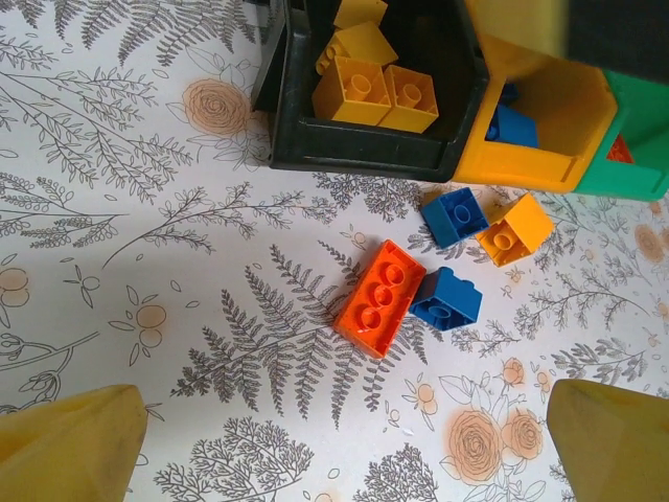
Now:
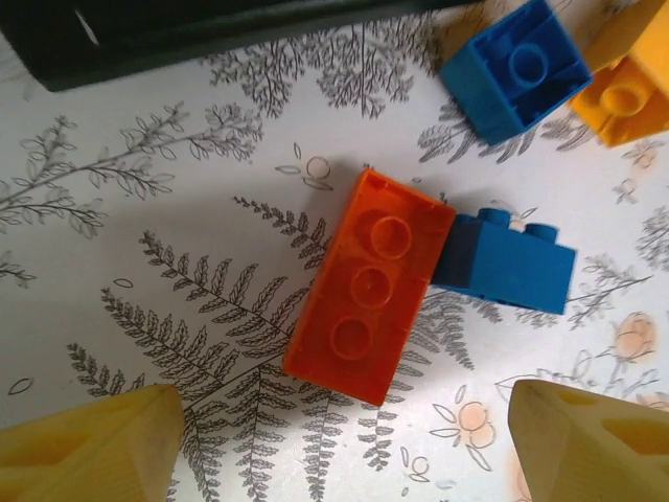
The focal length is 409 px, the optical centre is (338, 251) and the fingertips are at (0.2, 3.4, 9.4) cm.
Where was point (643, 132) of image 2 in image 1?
[513, 259]
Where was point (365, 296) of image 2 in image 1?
[380, 300]
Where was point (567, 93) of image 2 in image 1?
[478, 229]
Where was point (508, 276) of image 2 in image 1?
[453, 297]
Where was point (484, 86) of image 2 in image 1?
[443, 218]
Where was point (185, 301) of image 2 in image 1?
[285, 284]
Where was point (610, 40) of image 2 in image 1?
[498, 215]
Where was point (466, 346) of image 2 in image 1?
[424, 350]
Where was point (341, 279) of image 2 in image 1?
[369, 289]
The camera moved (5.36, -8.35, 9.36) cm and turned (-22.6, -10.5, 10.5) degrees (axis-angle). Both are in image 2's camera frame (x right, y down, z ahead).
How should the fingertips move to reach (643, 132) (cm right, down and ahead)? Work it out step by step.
Same point in image 1: (513, 259)
Lens distortion: small
Corrected for the turn = (513, 259) rotated by (22.6, 10.5, -10.5) degrees = (616, 33)
Parallax in y = 33 - 132 = -99 px
Pixels from centre = 33 - 251 = -218 px
Depth = (focal length · move down - pixels from centre · move ahead) / parallax = (409 · (-8.35) - (-218) · 9.36) / (-99) = (-3415.15 - (-2040.48)) / (-99) = -1374.67 / (-99) = 13.9 cm
Right of the camera = (x - centre x) · depth / focal length = (643 - 338) · 13.9 / 409 = 10.4 cm
Down from the camera = (y - centre y) · depth / focal length = (132 - 251) · 13.9 / 409 = -4.0 cm
Offset = (right, down, depth) - fingertips = (10.4, -4.0, 13.9) - (0.2, 3.4, 9.4) = (10.2, -7.4, 4.5) cm
Between the fingers? no
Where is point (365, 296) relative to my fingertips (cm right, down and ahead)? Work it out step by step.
Same point in image 1: (380, 300)
Lens distortion: small
Corrected for the turn = (380, 300) rotated by (22.6, 10.5, -10.5) degrees = (455, 118)
Parallax in y = 118 - 296 = -178 px
Pixels from centre = 118 - 251 = -133 px
Depth = (focal length · move down - pixels from centre · move ahead) / parallax = (409 · (-8.35) - (-133) · 9.36) / (-178) = (-3415.15 - (-1244.88)) / (-178) = -2170.27 / (-178) = 12.2 cm
Right of the camera = (x - centre x) · depth / focal length = (365 - 338) · 12.2 / 409 = 0.8 cm
Down from the camera = (y - centre y) · depth / focal length = (296 - 251) · 12.2 / 409 = 1.3 cm
Offset = (right, down, depth) - fingertips = (0.8, 1.3, 12.2) - (0.2, 3.4, 9.4) = (0.6, -2.1, 2.8) cm
Between the fingers? no
